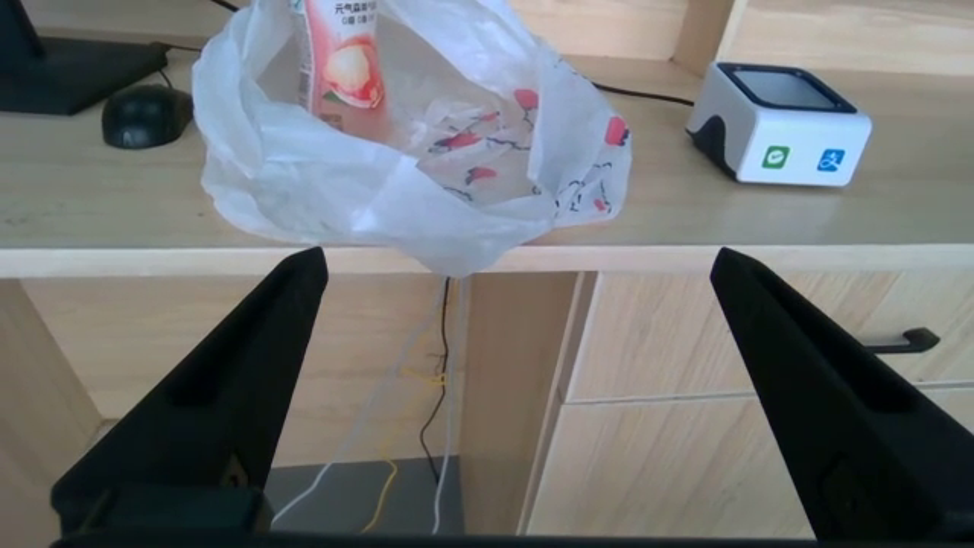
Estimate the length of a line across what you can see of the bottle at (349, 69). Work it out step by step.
Real size ≈ 5.6 cm
Edges: (301, 74), (380, 67)
Apparent size = √((380 − 301)² + (74 − 67)²) = 79 px
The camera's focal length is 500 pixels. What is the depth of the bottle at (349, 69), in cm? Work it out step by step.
Depth = focal length × real size ÷ apparent size = 500 × 5.6 ÷ 79 = 35.4 cm
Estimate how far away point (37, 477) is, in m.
0.882
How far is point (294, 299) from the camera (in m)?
0.112
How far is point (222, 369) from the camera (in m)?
0.088
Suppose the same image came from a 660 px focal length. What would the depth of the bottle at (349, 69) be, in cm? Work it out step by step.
Depth = focal length × real size ÷ apparent size = 660 × 5.6 ÷ 79 = 46.8 cm
